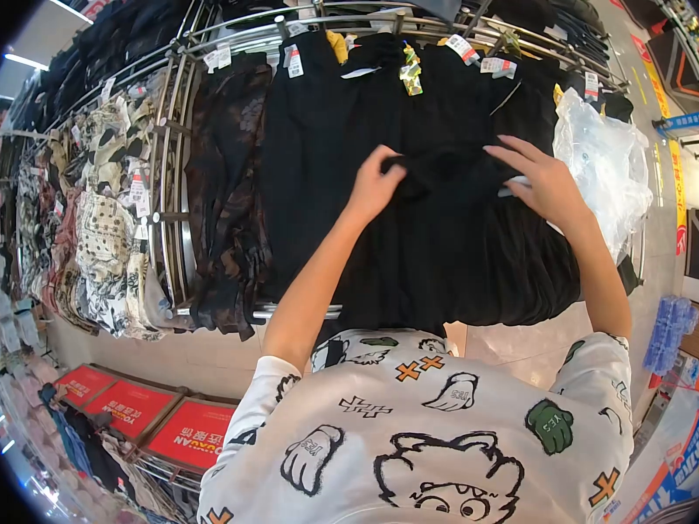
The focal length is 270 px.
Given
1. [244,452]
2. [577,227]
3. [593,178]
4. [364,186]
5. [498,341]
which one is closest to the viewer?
[244,452]

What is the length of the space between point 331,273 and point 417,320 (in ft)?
0.825

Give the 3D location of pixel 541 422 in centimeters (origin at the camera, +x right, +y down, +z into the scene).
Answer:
(19.5, 16.9, 18.6)

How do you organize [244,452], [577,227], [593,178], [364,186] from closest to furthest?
[244,452] → [577,227] → [364,186] → [593,178]

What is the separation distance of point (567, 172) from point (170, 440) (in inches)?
70.92

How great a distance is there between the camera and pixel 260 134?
59.4 cm

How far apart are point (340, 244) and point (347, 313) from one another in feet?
0.803

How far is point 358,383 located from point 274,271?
0.356 metres

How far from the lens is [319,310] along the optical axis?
14.89 inches

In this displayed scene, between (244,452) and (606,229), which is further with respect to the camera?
(606,229)

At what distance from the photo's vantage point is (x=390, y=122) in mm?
537

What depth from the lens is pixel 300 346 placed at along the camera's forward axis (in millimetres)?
352

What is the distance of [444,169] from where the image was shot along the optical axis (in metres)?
0.542

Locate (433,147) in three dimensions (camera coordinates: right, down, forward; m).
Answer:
(0.187, -0.257, 0.544)

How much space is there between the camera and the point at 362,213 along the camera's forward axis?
15.77 inches

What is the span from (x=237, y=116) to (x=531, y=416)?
0.813 meters

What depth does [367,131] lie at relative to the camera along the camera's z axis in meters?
0.541

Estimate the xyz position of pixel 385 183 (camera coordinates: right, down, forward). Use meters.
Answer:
(0.054, -0.119, 0.394)

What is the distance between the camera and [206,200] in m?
0.606

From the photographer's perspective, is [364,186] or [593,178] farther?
[593,178]

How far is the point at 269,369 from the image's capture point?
305 millimetres

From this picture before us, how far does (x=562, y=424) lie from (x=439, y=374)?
190 mm

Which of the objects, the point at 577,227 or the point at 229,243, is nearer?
the point at 577,227
